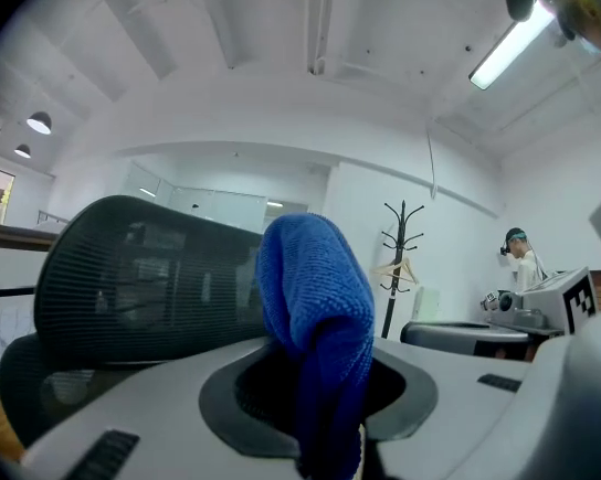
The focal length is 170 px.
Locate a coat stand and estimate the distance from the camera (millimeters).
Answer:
(401, 245), 1131 millimeters

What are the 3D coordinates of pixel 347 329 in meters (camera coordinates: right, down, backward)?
(0.019, 0.036, -0.060)

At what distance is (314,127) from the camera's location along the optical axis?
150.2 centimetres

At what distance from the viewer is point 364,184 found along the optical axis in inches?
57.01

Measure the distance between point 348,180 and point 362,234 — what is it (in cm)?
51.6

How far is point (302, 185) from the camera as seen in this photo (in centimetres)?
339.1

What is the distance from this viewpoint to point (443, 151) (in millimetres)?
1459

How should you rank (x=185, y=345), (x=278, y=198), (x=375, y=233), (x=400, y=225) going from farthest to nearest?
1. (x=278, y=198)
2. (x=375, y=233)
3. (x=400, y=225)
4. (x=185, y=345)

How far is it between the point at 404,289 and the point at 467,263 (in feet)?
3.318

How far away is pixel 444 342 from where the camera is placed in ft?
0.270

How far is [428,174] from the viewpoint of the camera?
1.413 metres

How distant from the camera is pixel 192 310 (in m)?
0.158

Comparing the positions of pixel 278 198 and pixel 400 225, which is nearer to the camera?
pixel 400 225

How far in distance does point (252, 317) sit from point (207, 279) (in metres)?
0.077

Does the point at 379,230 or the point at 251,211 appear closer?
the point at 379,230

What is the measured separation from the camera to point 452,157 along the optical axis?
57.03 inches

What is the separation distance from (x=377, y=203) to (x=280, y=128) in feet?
3.896

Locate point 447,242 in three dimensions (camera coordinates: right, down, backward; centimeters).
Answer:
(150.8, -0.3, -135.4)
